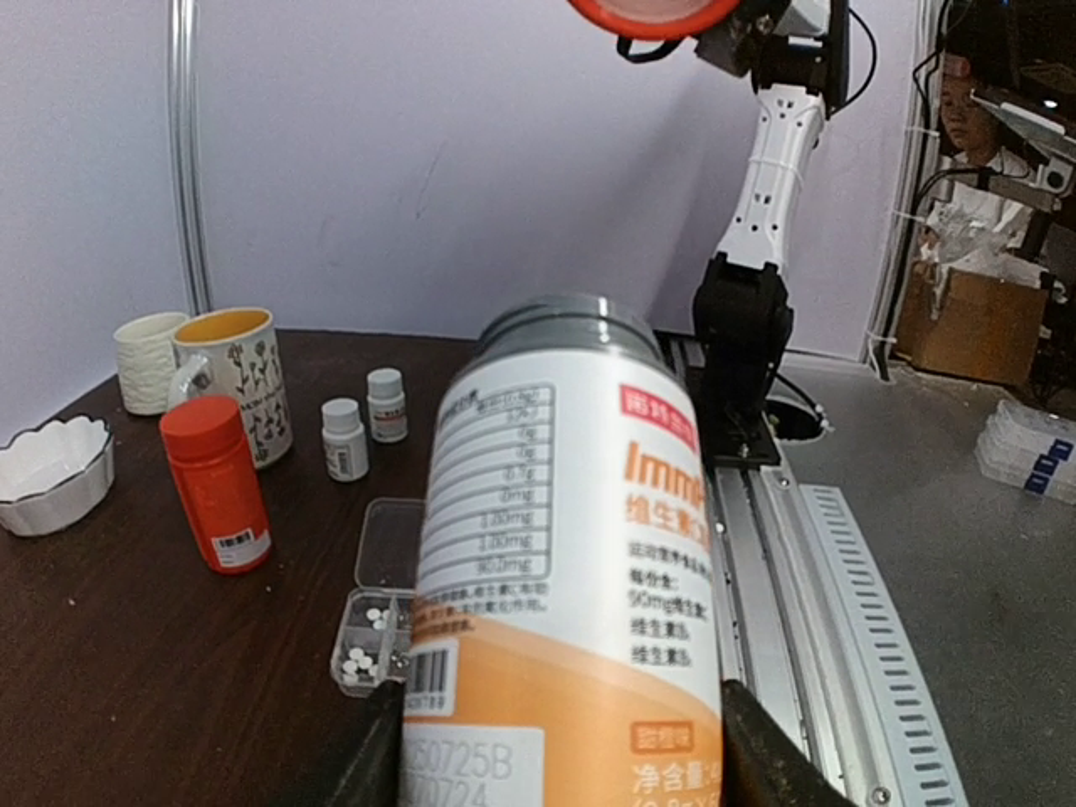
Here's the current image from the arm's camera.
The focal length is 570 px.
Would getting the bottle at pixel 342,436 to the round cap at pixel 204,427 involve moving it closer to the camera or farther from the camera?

closer

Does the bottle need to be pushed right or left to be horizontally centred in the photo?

right

